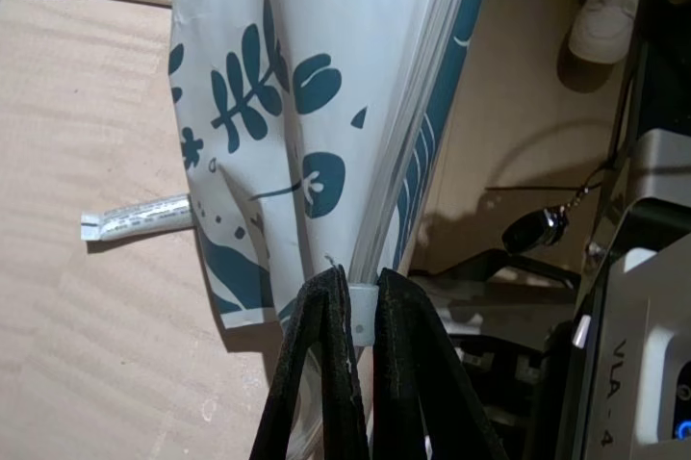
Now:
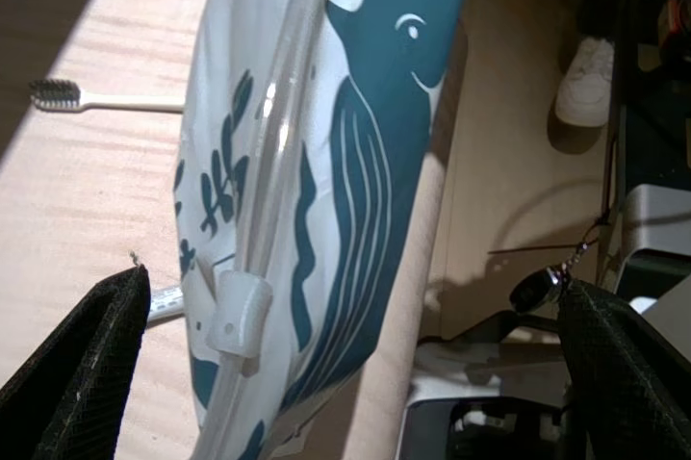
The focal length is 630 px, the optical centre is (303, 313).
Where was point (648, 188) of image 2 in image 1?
[661, 133]
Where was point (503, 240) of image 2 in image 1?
[499, 176]
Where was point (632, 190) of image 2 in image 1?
[644, 134]
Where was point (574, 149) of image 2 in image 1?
[582, 87]
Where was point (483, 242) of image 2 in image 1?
[478, 178]
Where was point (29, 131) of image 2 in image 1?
out of view
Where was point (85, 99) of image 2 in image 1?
out of view
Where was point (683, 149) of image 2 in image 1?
out of view
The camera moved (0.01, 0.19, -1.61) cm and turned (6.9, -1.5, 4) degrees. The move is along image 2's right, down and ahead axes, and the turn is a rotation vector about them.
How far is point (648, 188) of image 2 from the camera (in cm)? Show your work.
In image 1: (661, 133)
Lens distortion: small
Corrected for the turn = (661, 133) rotated by (-6.9, 1.5, -4) degrees = (662, 186)
Parallax in x = 662 − 648 = 14 px
Pixels from centre = 662 − 303 = 359 px
Depth = (focal length × move right − pixels from centre × move ahead) ÷ parallax = (630 × 0.01 − 359 × (-1.61)) ÷ 14 = (6.3 − (-577.99)) ÷ 14 = 584.29 ÷ 14 = 41.7 cm
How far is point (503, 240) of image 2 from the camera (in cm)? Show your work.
In image 1: (499, 176)
Lens distortion: small
Corrected for the turn = (499, 176) rotated by (-6.9, 1.5, -4) degrees = (506, 239)
Parallax in x = 506 − 503 = 3 px, too small to triangulate
Estimated depth ≈ 115.2 cm
